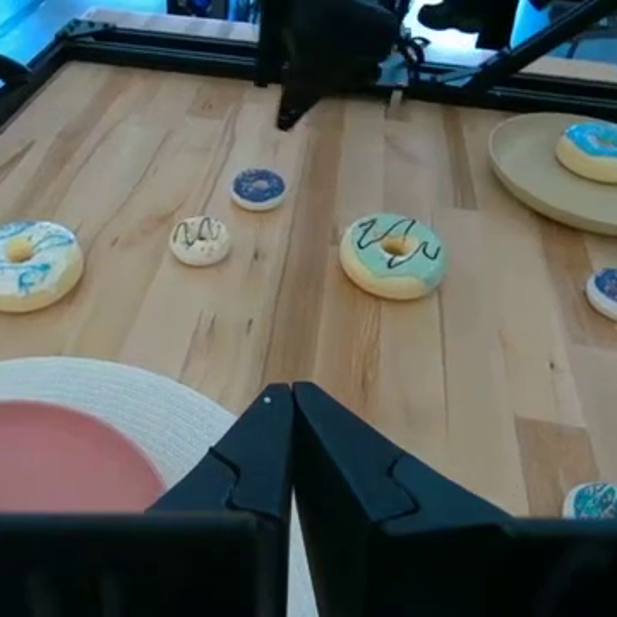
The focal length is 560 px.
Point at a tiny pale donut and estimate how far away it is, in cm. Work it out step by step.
Position in the image: (389, 247)
Edges: (340, 257), (444, 257)
Size in pixels = 444 - 340 = 104 px
Real size ≈ 7.8 cm
Distance from the camera = focal length · real size / size in pixels = 560 · 7.8 / 104 = 42.0 cm
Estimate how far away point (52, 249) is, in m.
0.409
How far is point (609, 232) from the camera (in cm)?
47.9
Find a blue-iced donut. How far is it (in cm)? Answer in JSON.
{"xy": [604, 153], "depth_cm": 53.0}
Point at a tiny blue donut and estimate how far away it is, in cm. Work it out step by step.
Position in the image: (257, 182)
Edges: (232, 189), (285, 189)
Size in pixels = 285 - 232 = 53 px
Real size ≈ 4.9 cm
Distance from the camera = focal length · real size / size in pixels = 560 · 4.9 / 53 = 51.8 cm
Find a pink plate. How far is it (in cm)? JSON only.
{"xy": [31, 456], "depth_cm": 30.3}
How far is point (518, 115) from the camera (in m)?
0.655
